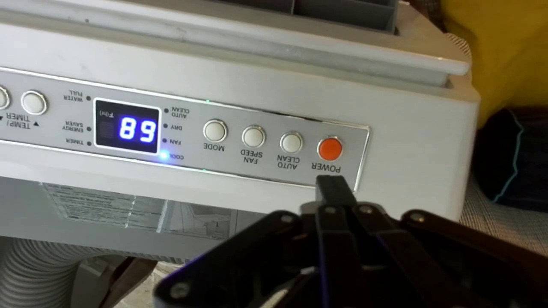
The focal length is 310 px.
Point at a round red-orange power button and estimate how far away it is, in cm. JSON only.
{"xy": [330, 146], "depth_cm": 21.0}
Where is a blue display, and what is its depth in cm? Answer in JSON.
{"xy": [126, 125], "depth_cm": 20.5}
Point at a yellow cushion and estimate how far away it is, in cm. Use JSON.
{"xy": [501, 26], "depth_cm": 42.7}
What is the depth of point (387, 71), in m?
0.211
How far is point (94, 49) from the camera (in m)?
0.191
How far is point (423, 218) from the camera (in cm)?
11.8
